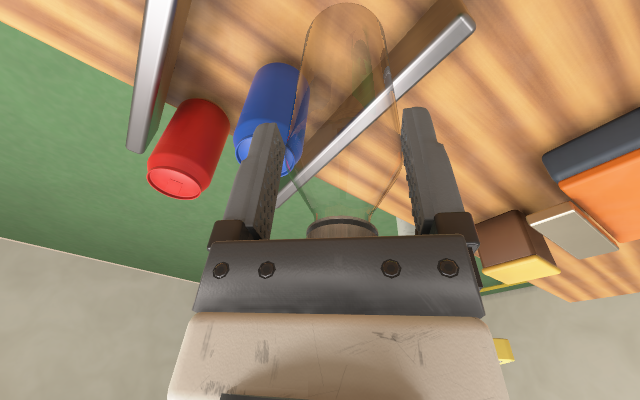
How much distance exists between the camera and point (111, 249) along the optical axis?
2832 mm

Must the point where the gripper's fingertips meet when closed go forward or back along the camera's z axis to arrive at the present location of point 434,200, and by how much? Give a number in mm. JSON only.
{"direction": "back", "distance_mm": 41}

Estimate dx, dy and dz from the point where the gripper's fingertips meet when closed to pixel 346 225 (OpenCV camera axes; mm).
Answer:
(1, 42, -27)

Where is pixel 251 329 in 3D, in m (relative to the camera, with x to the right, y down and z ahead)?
(-0.016, 0.030, 0.062)

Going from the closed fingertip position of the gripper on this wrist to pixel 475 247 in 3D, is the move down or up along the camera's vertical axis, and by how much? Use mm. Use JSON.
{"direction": "down", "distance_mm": 46}

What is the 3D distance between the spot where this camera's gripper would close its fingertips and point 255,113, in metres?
0.136

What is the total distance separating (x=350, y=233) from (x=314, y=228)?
1.6 centimetres

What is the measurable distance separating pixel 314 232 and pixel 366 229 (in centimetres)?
2.0

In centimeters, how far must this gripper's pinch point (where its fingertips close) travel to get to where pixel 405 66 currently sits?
15.9

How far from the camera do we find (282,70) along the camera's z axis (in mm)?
276

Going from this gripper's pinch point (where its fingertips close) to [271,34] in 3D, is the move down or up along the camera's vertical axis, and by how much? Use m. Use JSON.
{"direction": "up", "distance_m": 0.134}

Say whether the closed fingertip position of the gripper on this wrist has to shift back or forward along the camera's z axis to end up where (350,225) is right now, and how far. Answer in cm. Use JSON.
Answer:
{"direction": "back", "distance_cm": 2.6}

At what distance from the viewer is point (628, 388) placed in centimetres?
219.8

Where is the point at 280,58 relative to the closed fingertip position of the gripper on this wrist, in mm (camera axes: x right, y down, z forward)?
(-52, -120, 167)

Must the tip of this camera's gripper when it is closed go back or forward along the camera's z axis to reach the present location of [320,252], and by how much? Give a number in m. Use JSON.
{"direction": "back", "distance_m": 0.055}

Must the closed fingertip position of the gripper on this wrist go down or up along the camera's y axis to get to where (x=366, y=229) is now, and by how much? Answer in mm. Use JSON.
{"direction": "down", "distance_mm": 44}

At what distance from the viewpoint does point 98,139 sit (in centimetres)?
151.3

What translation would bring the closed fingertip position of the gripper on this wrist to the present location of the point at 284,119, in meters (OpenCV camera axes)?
(-0.040, -0.038, 0.113)

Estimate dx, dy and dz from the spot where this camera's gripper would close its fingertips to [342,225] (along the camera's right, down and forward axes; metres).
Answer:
(-0.001, 0.042, -0.027)
